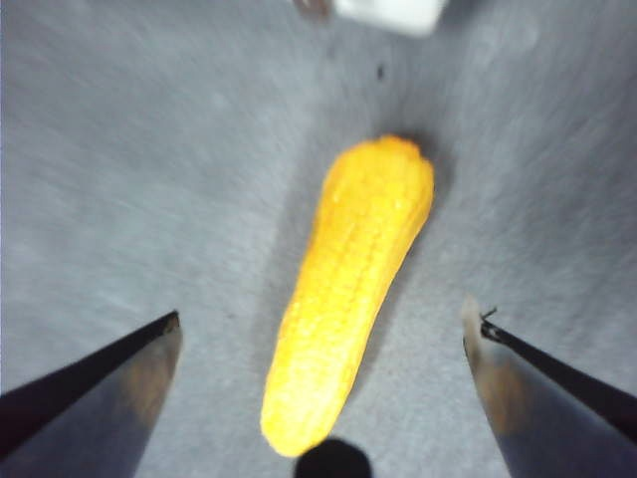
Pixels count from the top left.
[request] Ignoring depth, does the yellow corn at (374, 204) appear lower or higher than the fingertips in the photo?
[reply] In the photo, the yellow corn at (374, 204) appears higher than the fingertips.
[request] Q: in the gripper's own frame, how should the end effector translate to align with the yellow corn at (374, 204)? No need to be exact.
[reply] Needs 17 millimetres to the right and 26 millimetres up to point at the yellow corn.
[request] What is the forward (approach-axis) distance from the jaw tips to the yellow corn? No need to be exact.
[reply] The yellow corn: 38 millimetres.
